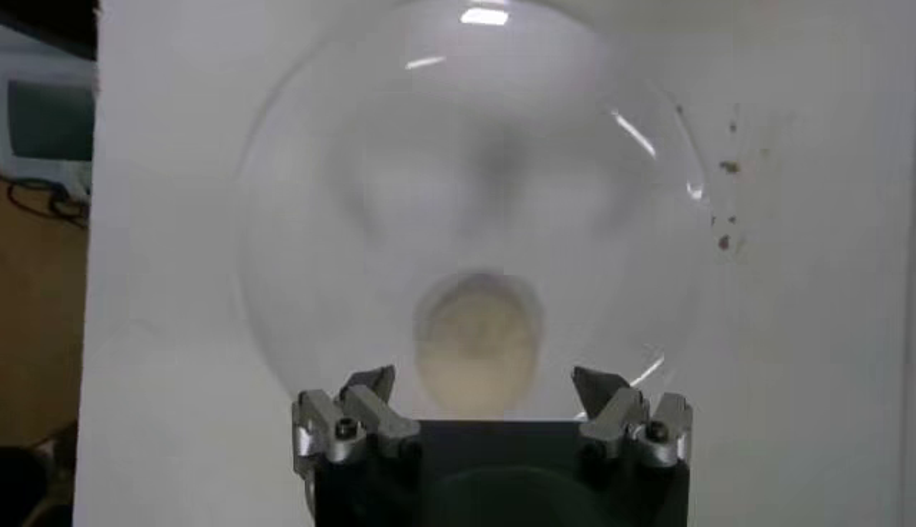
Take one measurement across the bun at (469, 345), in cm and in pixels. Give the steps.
Actual size ~ 8.6 cm
Opposite edges: (415, 345), (538, 345)
Size in pixels = 538 - 415 = 123 px
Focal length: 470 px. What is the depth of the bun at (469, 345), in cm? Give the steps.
Depth = focal length * actual size / size in pixels = 470 * 8.6 / 123 = 32.9 cm
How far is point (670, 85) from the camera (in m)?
0.333
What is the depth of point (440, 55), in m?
0.305
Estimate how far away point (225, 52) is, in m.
0.310
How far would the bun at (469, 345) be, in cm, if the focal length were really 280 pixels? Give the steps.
Depth = focal length * actual size / size in pixels = 280 * 8.6 / 123 = 19.6 cm
